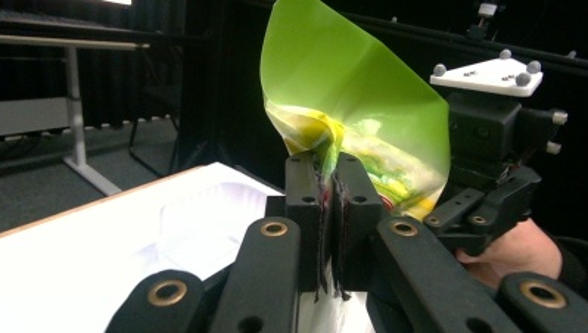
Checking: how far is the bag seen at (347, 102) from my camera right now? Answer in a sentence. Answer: It's 13.7 centimetres away.
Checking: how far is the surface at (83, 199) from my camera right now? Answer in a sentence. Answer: It's 146.7 centimetres away.
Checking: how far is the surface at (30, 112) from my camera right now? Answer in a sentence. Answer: It's 143.2 centimetres away.
